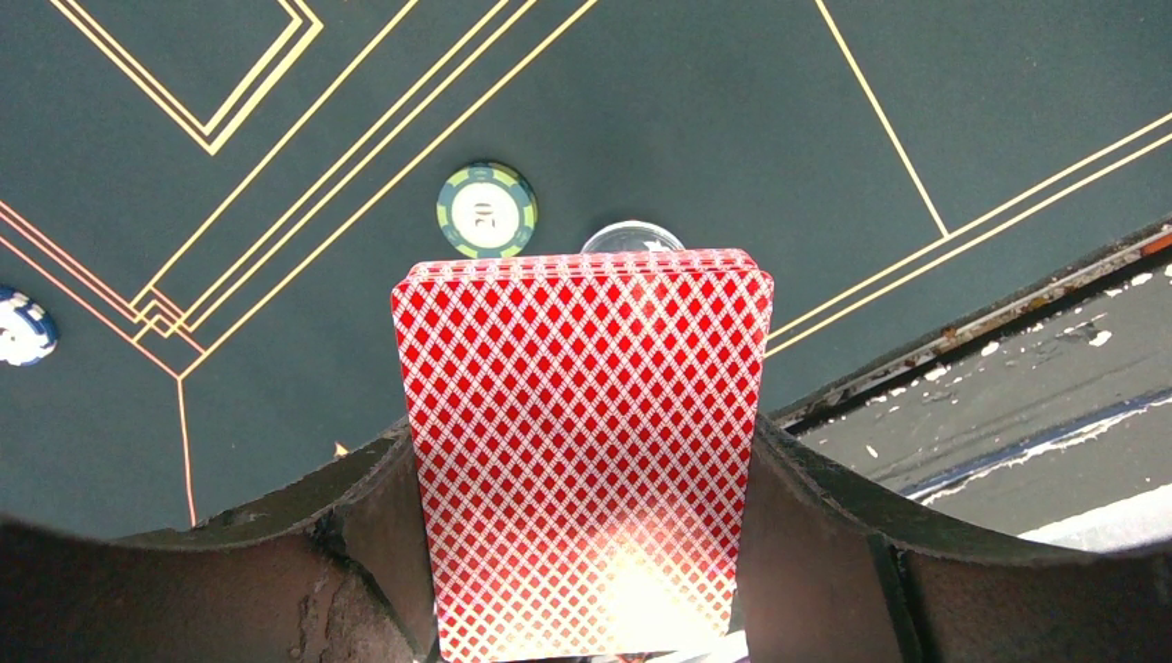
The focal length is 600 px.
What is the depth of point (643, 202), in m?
0.240
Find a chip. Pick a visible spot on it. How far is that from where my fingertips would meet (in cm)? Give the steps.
Where the fingertips would meet: at (591, 407), depth: about 14.9 cm
Chip: at (485, 207), depth: about 24.0 cm
Ahead = object depth - fingertip depth = 24.0 - 14.9 = 9.1 cm
Right of the fingertips: about -4.3 cm
Down from the fingertips: about -7.0 cm
Straight-line distance = sqrt(ahead^2 + right^2 + down^2) = sqrt(9.1^2 + (-4.3)^2 + (-7.0)^2) = 12.3 cm
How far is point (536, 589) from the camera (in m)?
0.119
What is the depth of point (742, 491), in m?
0.117
